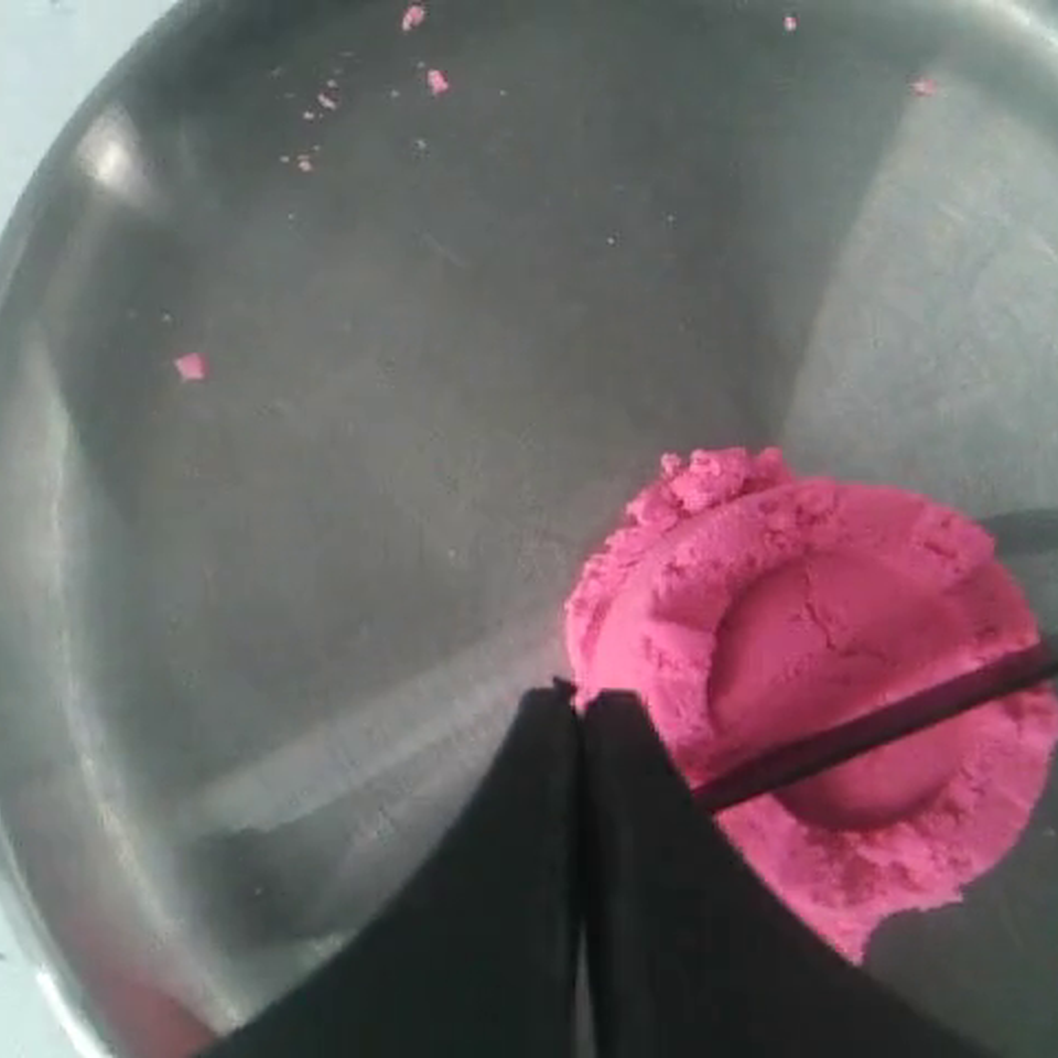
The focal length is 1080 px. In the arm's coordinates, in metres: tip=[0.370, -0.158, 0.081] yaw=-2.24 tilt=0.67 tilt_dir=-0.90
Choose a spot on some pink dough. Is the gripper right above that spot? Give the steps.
Pink dough: at (770, 605)
Spot straight below the gripper: (513, 780)
Offset right in the image ≈ 0.035 m
Offset up in the image ≈ 0.025 m
Image right, in the arm's axes = (cos(yaw), sin(yaw)) = (cos(-2.24), sin(-2.24)) = (-0.620, -0.784)
Image up, in the arm's axes = (-sin(yaw), cos(yaw)) = (0.784, -0.620)
Move = offset right × image right + offset up × image up = 0.035 × (-0.620, -0.784) + 0.025 × (0.784, -0.620) = (-0.002, -0.043) m
Target = tip + move = (0.370, -0.158) + (-0.002, -0.043) = (0.368, -0.201) m
Distance to move = √((-0.002)² + (-0.043)²) = 0.043 m
Lined up (within 0.02 m)? 0.043 ≥ 0.02, so no
